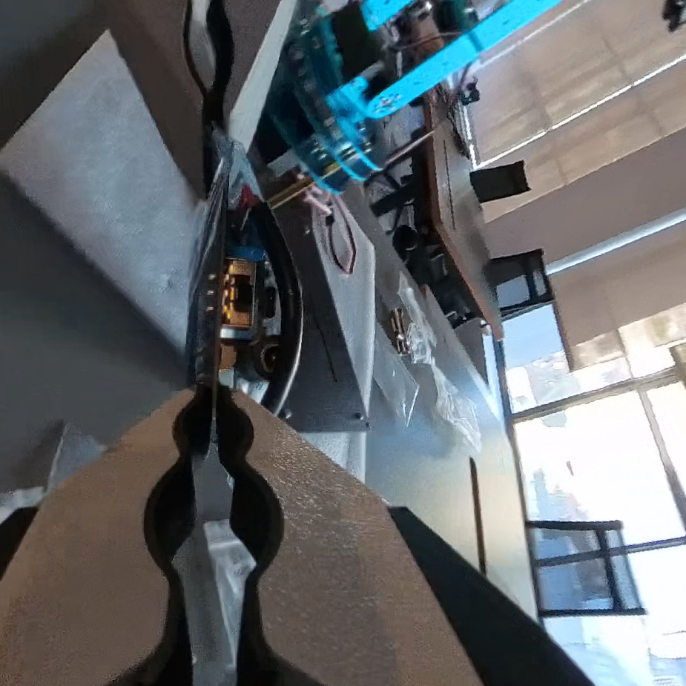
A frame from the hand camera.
Prompt: Could you check if the point at <264, 146> is closer to the camera than 66 cm?
Response: yes

Prompt: Quick one: depth of the point at <27, 595>? Answer in cm.
Response: 6.8

Prompt: Is the point at <175, 368> nearer the camera than the point at <182, 473>, or is it the reverse?
Response: point at <182, 473>

